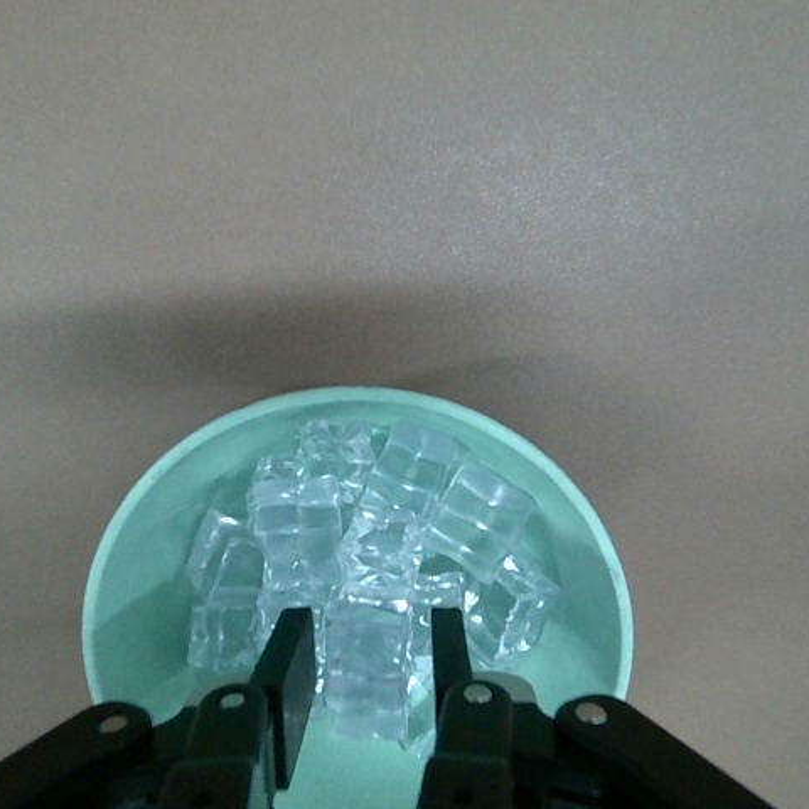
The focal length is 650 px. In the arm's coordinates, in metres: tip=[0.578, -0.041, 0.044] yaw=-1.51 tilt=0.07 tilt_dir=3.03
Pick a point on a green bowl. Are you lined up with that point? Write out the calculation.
Green bowl: at (140, 567)
Going straight down, the gripper lands at: (376, 598)
Error right in the picture: about -0.061 m
Error up in the picture: about 0.016 m
Picture right, in the arm's axes = (cos(yaw), sin(yaw)) = (cos(-1.51), sin(-1.51)) = (0.061, -0.998)
Picture up, in the arm's axes = (-sin(yaw), cos(yaw)) = (0.998, 0.061)
Move = error right * picture right + error up * picture up = -0.061 * (0.061, -0.998) + 0.016 * (0.998, 0.061) = (0.012, 0.062) m
Goal = tip + move = (0.578, -0.041) + (0.012, 0.062) = (0.590, 0.021) m
Distance to move = sqrt(0.012^2 + 0.062^2) = 0.063 m
Lined up (within 0.02 m)? 0.063 >= 0.02, so no
